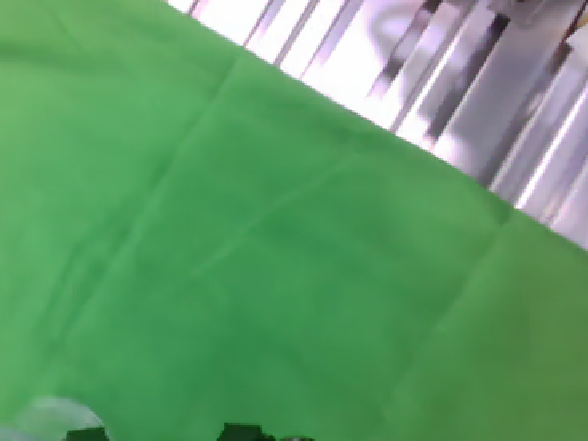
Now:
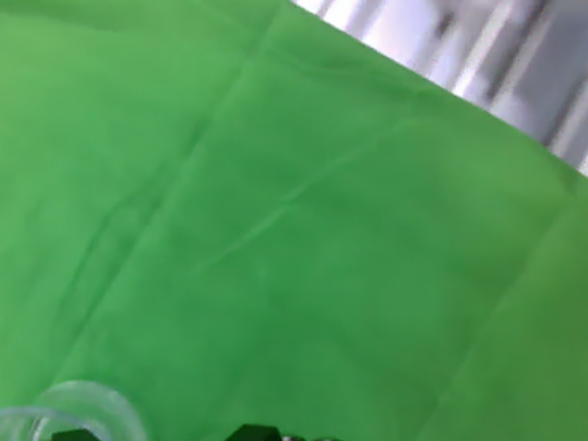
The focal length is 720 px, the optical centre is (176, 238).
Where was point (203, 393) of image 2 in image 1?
[168, 407]
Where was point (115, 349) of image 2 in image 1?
[88, 366]
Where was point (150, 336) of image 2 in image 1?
[120, 355]
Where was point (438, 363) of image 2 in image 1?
[383, 380]
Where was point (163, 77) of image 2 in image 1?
[132, 119]
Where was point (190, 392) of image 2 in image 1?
[156, 406]
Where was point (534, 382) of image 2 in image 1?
[471, 398]
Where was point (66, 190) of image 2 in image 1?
[44, 222]
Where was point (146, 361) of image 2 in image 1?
[116, 378]
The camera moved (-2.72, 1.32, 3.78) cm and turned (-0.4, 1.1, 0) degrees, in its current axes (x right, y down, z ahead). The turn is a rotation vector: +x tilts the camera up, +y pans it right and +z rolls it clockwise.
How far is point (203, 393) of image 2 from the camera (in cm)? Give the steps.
Same point in image 1: (168, 407)
Lens distortion: small
With the camera's turn undone = (168, 407) rotated by (0.4, -1.1, 0) degrees = (154, 402)
Parallax in x = 154 - 203 = -49 px
Pixels from centre = 154 - 176 = -22 px
Depth = (focal length * move right - pixels from centre * move ahead) / parallax = (720 * (-2.72) - (-22) * 3.78) / (-49) = (-1958.4 - (-83.16)) / (-49) = -1875.24 / (-49) = 38.3 cm
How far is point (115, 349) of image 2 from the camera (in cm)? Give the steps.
Same point in image 1: (88, 366)
Lens distortion: small
With the camera's turn undone = (88, 366) rotated by (0.4, -1.1, 0) degrees = (74, 361)
Parallax in x = 74 - 115 = -41 px
Pixels from centre = 74 - 176 = -102 px
Depth = (focal length * move right - pixels from centre * move ahead) / parallax = (720 * (-2.72) - (-102) * 3.78) / (-41) = (-1958.4 - (-385.56)) / (-41) = -1572.84 / (-41) = 38.4 cm
